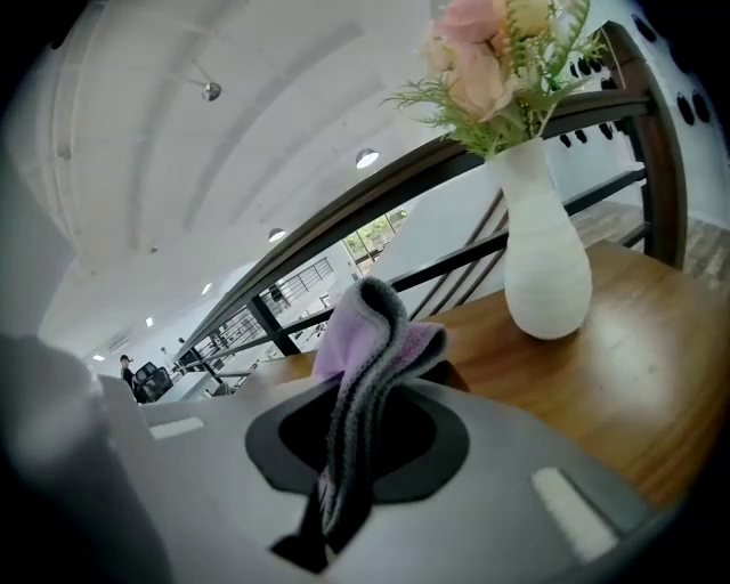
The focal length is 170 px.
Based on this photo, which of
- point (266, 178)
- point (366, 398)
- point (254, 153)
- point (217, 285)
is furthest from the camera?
point (217, 285)

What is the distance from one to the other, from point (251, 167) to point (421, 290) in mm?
4464

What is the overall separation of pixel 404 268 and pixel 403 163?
1.669 metres

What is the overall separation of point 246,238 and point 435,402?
6.516m

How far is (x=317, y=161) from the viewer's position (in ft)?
13.476

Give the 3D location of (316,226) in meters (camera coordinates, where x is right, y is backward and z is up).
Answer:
(-0.107, -0.379, 0.145)

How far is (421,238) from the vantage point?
1.830 m

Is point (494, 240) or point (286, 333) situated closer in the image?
point (494, 240)

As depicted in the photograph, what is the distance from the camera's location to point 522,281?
5.53 inches

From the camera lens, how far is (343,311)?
9.3cm

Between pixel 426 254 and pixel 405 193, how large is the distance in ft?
5.347

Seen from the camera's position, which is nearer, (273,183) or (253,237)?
(273,183)

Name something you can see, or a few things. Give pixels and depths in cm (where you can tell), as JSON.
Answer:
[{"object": "cloth", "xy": [362, 342], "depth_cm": 8.5}, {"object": "vase", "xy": [546, 264]}]

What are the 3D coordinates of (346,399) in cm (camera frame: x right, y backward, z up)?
(-0.8, -7.6, -5.4)

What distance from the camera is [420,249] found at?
184.2cm

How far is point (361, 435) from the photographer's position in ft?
0.232

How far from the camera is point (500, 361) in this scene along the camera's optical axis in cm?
16.6

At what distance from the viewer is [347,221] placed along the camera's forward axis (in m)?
0.368
